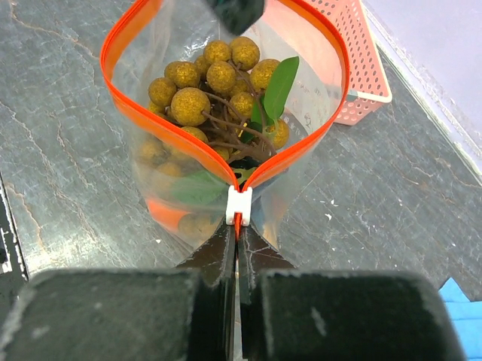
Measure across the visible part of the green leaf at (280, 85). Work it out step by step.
Actual size: about 1.3 cm
Edge pixels: (269, 82), (290, 89)
Size in the image = sqrt((290 - 269)^2 + (89 - 82)^2) = 22 px
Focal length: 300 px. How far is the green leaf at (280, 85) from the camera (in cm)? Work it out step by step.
Depth = focal length * actual size / size in the image = 300 * 1.3 / 22 = 17.7 cm
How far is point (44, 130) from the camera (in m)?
0.343
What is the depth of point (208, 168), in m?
0.129
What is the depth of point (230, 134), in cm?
19.0
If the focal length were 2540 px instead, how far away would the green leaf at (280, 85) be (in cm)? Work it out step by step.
Depth = focal length * actual size / size in the image = 2540 * 1.3 / 22 = 150.1 cm
